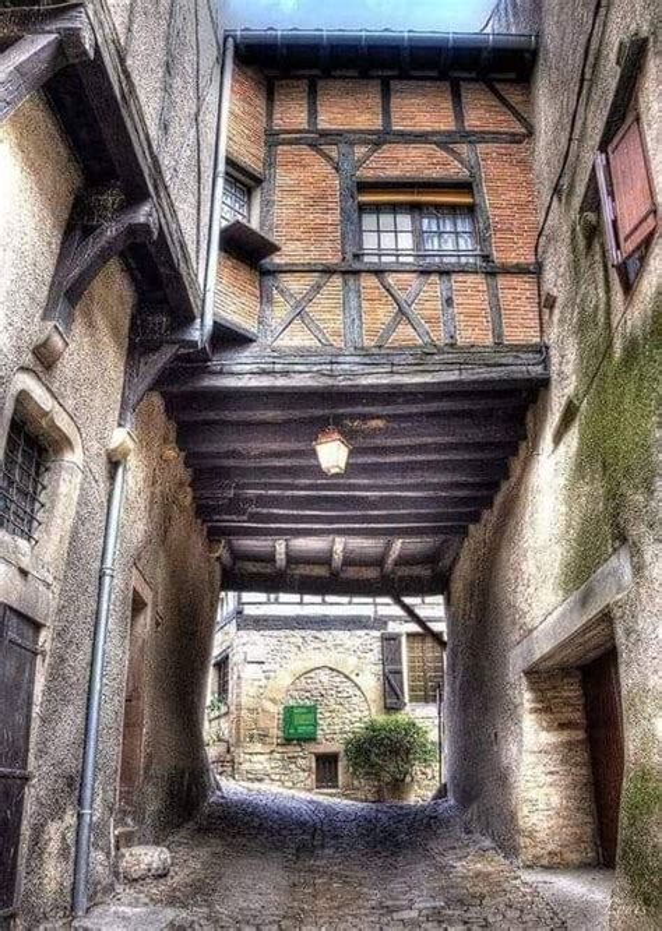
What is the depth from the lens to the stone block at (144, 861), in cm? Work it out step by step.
Edge pixels: (117, 866), (171, 859)
Physical size across the line of sight ≈ 36.6 cm
Size in the image = √((171 − 117)² + (866 − 859)²) = 54 px
Focal length ≈ 830 px
Distance from the camera = focal length × physical size ÷ size in the image = 830 × 36.6 ÷ 54 = 562.6 cm
